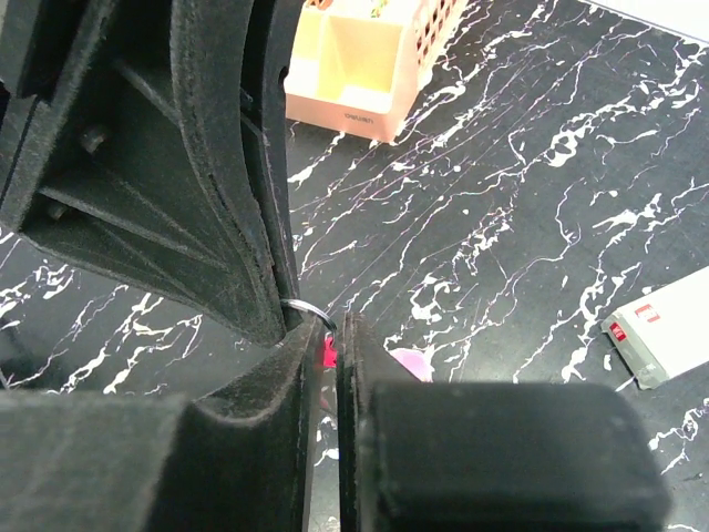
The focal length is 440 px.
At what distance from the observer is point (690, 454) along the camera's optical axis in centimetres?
28.5

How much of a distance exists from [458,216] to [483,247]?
38 millimetres

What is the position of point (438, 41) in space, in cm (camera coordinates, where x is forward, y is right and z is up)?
(47.2, 9.0, 24.9)

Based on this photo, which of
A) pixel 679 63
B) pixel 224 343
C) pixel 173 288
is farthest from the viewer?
pixel 679 63

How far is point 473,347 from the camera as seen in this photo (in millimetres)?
342

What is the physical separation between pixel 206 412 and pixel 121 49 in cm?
7.1

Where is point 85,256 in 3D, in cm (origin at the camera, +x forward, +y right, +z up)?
(11.8, -7.4, 0.4)

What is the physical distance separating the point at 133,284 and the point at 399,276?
273 mm

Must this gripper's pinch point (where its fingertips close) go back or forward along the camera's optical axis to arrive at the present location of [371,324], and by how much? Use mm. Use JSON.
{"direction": "forward", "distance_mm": 216}

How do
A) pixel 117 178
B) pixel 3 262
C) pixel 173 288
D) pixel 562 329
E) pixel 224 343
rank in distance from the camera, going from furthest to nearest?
pixel 3 262 > pixel 224 343 > pixel 562 329 > pixel 173 288 > pixel 117 178

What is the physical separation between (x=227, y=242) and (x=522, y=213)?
0.325m

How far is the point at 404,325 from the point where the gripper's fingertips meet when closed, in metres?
0.218

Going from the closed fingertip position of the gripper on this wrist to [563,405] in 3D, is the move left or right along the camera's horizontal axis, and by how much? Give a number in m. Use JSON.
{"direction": "right", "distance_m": 0.024}

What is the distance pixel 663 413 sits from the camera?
0.298 metres

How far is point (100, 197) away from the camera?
0.106 meters

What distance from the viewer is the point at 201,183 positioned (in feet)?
0.313

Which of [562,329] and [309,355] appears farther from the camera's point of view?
[562,329]

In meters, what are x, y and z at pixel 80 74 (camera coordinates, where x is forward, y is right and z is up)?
(0.077, -0.049, 0.035)

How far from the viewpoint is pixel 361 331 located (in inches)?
4.64

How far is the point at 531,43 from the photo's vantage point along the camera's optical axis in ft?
1.518

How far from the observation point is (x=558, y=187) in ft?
1.265

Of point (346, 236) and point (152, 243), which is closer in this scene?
point (152, 243)

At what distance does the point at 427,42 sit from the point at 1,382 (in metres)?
0.534

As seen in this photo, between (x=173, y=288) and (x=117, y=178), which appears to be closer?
(x=117, y=178)

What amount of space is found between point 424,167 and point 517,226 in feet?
0.346

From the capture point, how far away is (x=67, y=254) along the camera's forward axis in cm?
11.5

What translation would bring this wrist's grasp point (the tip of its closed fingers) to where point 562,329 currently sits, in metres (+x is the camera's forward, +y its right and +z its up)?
(0.185, 0.168, -0.029)
